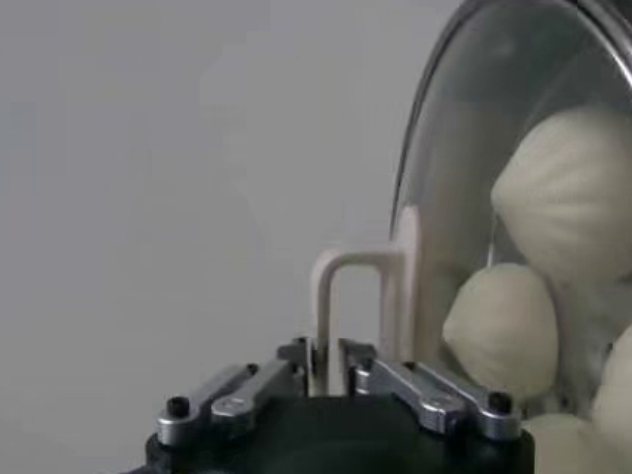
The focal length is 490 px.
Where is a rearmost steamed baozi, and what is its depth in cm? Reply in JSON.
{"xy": [498, 332], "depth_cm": 26.1}
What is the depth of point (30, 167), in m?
0.527
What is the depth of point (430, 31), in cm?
55.5
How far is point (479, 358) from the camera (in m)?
0.269
